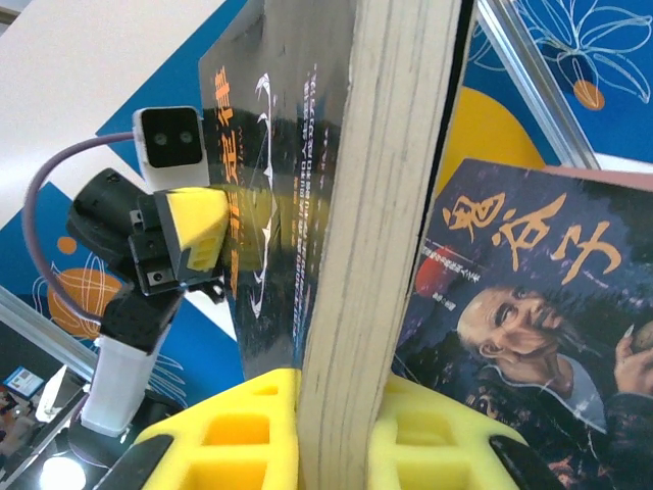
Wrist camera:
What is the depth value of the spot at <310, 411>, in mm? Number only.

65

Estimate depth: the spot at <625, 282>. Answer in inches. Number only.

6.4

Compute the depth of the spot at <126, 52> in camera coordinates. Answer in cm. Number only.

64.6

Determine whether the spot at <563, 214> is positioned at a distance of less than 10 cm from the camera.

No.

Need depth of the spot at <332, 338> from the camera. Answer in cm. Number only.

6.2

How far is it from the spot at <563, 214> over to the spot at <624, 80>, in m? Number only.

0.504

